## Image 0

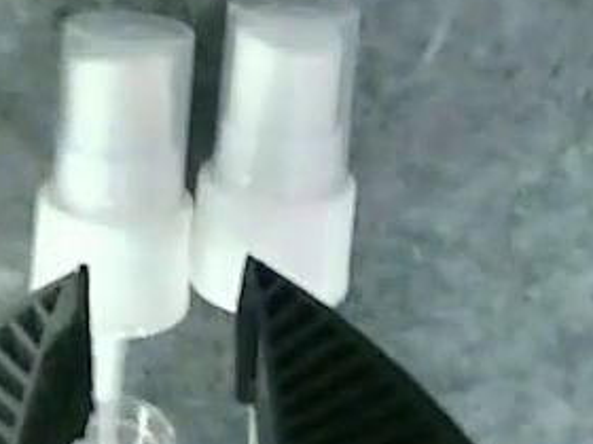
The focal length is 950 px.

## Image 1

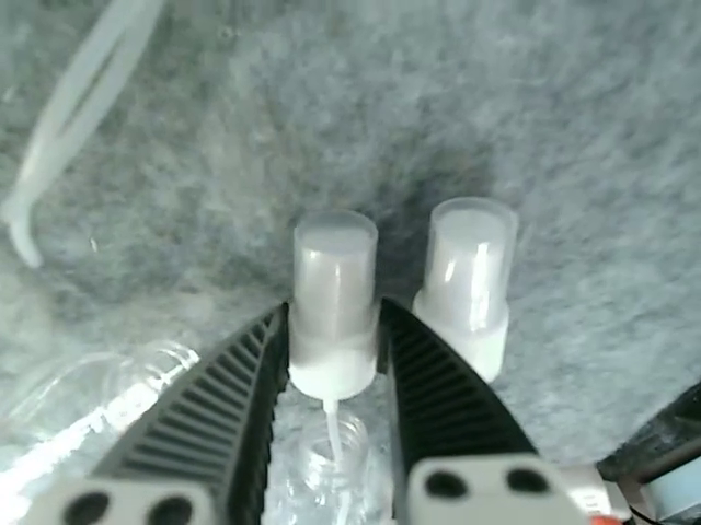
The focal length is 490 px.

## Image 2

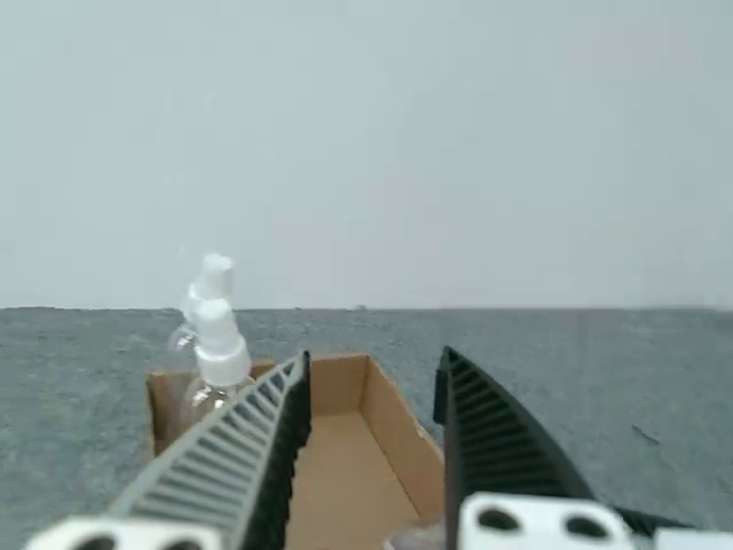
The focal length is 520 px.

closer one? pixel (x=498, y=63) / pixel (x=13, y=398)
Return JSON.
{"answer": "pixel (x=13, y=398)"}
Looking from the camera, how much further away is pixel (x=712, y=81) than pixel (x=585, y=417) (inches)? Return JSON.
{"answer_in": 3.0}
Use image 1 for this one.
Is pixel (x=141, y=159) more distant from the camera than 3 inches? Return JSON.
{"answer": true}
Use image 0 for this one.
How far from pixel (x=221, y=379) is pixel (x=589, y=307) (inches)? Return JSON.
{"answer_in": 2.4}
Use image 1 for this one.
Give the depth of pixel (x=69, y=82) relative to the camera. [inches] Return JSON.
{"answer_in": 3.3}
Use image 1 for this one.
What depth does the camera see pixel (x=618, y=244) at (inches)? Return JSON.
{"answer_in": 4.6}
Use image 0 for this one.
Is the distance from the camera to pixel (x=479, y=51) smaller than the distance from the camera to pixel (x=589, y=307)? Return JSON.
{"answer": true}
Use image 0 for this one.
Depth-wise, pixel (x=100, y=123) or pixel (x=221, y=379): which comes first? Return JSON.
{"answer": "pixel (x=100, y=123)"}
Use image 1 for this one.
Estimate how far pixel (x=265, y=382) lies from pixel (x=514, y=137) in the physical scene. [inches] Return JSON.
{"answer_in": 2.8}
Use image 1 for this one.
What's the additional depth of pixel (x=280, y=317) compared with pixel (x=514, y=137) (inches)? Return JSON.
{"answer_in": 0.8}
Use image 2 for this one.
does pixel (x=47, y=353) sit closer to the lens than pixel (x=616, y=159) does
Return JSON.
{"answer": true}
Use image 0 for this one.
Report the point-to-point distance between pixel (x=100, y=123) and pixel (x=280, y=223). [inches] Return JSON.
{"answer_in": 1.1}
